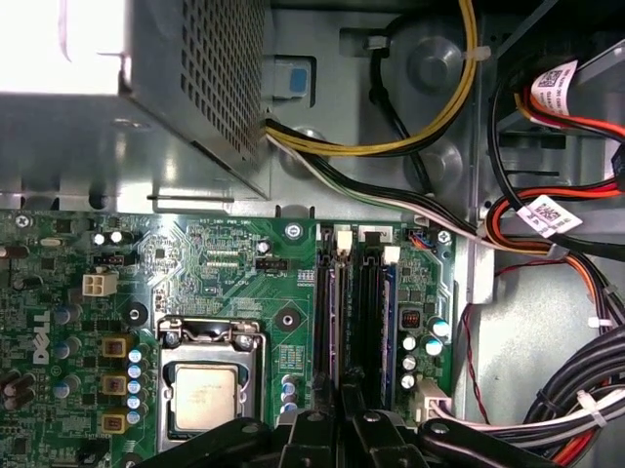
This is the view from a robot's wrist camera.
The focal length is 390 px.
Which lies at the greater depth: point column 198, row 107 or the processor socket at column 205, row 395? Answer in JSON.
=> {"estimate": "processor socket at column 205, row 395"}
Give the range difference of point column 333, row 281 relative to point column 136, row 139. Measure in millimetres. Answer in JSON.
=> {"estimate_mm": 104}
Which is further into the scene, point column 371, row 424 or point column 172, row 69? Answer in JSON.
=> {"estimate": "point column 371, row 424"}
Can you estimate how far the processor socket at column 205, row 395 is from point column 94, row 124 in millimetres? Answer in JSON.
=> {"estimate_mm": 154}
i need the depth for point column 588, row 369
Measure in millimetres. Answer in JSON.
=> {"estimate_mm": 137}
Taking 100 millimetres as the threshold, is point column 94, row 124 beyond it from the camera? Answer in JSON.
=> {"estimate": false}
